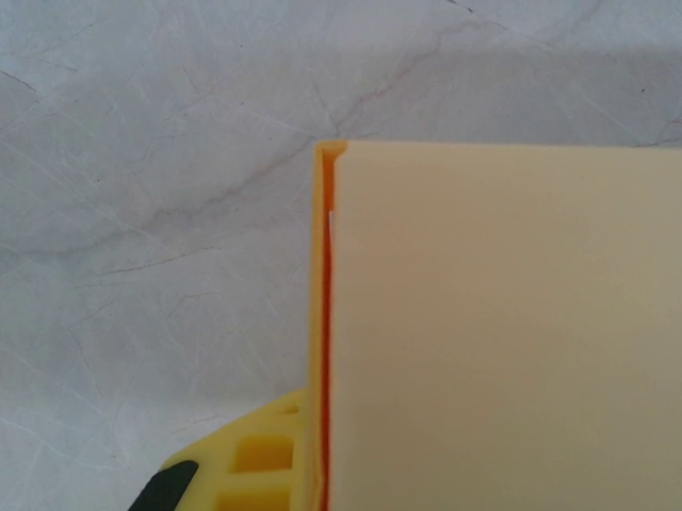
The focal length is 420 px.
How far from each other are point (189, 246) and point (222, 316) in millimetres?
28

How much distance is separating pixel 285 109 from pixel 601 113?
0.114 m

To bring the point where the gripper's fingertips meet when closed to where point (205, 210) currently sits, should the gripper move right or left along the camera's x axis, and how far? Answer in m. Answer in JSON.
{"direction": "left", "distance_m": 0.047}

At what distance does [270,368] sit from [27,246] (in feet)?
0.326

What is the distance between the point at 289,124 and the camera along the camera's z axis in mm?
153

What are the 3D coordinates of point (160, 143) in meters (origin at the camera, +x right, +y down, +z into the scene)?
(-0.064, -0.042, 0.154)

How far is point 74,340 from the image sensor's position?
0.474 ft

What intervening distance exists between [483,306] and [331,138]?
4.77 inches

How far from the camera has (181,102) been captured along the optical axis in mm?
156

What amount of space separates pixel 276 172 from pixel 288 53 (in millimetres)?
47

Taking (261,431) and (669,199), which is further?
(261,431)

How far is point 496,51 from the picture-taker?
0.504 feet

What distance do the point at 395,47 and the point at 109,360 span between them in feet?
0.501

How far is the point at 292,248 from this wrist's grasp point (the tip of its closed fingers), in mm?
67

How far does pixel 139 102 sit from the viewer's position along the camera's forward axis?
15.7 cm

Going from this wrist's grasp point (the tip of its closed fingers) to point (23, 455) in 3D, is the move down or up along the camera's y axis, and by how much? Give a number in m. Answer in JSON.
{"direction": "down", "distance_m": 0.032}

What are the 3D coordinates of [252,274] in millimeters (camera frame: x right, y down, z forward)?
(-29, 6, 145)

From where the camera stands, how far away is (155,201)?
0.494 feet

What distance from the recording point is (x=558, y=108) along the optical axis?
14.9 cm

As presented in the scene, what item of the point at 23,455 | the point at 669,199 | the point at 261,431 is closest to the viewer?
the point at 669,199

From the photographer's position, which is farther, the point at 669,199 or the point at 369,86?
the point at 369,86

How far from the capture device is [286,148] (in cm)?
15.1

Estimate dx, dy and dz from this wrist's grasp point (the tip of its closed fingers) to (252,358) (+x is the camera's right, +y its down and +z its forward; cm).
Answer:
(-2.9, -0.1, 4.8)

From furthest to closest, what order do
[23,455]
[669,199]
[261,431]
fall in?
[23,455] > [261,431] > [669,199]

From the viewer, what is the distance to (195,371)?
0.464 ft

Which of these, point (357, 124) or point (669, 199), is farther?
point (357, 124)

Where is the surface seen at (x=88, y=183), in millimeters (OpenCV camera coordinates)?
(-90, -27, 153)
